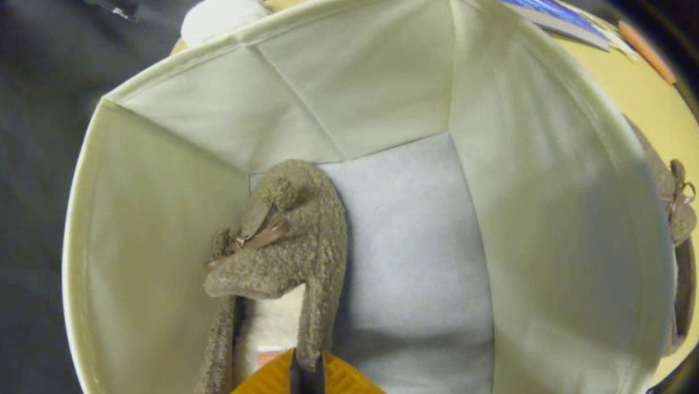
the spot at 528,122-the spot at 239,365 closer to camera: the spot at 528,122
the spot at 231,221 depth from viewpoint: 19.9 centimeters
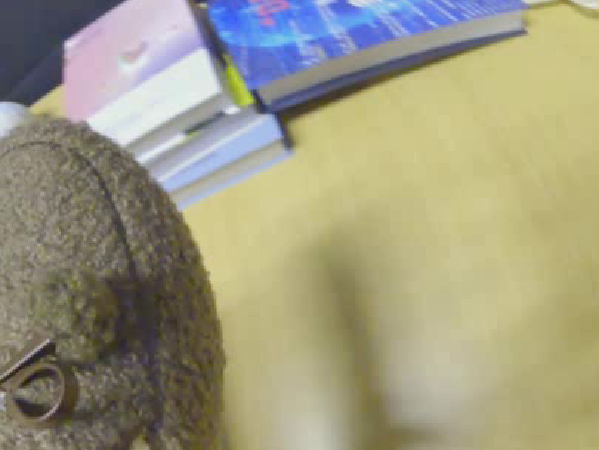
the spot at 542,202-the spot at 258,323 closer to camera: the spot at 542,202
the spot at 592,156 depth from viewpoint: 31.5 centimeters
